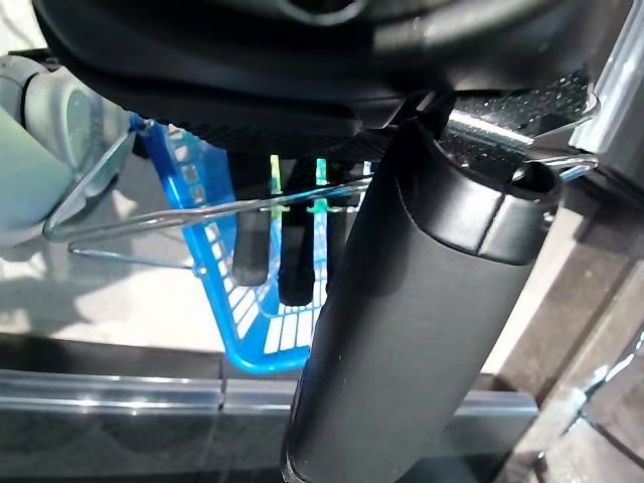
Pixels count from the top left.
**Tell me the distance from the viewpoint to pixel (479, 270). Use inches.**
2.6 inches

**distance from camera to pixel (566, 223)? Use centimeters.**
79.9 centimeters

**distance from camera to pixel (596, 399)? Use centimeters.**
82.5 centimeters

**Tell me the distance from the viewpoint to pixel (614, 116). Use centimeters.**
50.8 centimeters

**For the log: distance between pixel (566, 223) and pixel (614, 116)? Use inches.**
14.1 inches

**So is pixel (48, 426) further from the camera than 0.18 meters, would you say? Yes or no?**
yes

